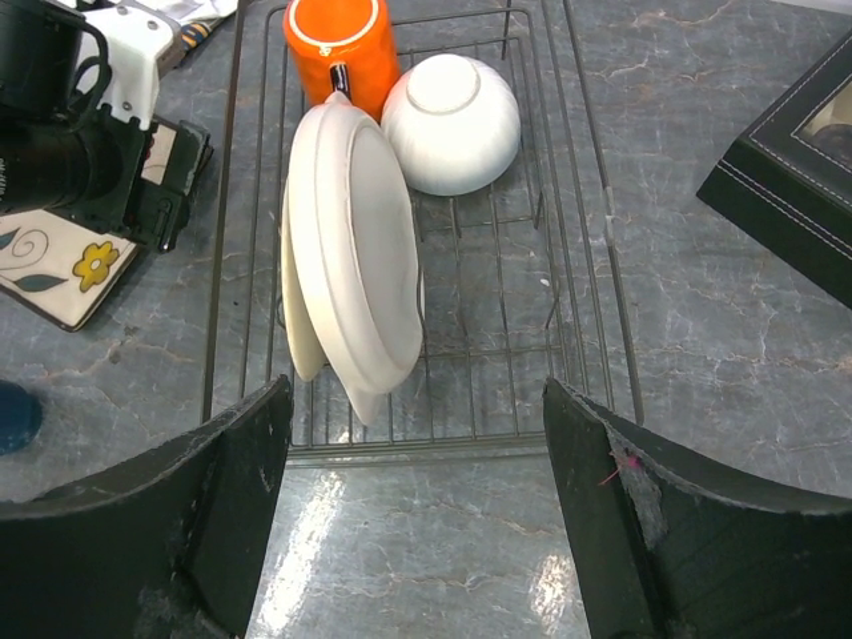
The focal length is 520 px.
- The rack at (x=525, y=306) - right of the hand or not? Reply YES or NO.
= YES
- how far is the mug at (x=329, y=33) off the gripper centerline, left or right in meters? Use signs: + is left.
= 0.067
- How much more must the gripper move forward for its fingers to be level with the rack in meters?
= 0.200
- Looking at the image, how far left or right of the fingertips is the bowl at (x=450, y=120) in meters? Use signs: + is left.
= -0.024
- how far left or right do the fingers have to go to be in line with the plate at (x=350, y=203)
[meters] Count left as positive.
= 0.034
